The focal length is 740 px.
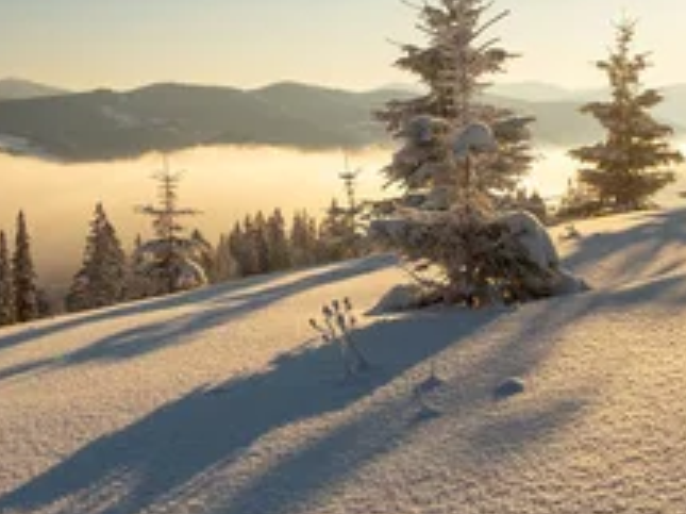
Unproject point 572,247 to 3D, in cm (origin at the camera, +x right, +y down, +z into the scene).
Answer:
(325, -13, 1163)

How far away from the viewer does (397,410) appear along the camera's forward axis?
16.1ft

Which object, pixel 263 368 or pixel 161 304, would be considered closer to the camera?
pixel 263 368

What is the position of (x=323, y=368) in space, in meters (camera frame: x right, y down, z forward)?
(-0.22, 0.94, 6.19)

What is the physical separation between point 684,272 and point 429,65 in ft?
45.0

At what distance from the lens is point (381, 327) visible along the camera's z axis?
295 inches

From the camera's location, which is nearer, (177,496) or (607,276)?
(177,496)

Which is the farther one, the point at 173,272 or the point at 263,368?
the point at 173,272

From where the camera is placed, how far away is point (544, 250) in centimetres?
815

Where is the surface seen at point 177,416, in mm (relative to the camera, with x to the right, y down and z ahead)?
(-1256, 1173, 5273)

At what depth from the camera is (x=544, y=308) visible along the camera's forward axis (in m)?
7.55

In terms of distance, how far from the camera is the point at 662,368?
16.8 feet

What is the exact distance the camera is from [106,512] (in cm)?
373

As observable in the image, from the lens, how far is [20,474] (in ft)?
14.2

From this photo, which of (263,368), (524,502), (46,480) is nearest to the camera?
(524,502)

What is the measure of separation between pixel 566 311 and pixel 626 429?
3182mm

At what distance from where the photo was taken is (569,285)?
8323mm

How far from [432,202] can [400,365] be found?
9.07 ft

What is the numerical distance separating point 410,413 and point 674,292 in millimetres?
3616

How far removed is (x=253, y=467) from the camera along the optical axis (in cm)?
417

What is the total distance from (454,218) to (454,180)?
0.53 m

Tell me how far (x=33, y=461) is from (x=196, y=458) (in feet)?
3.62

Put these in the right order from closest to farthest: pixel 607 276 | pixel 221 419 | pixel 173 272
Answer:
pixel 221 419
pixel 607 276
pixel 173 272
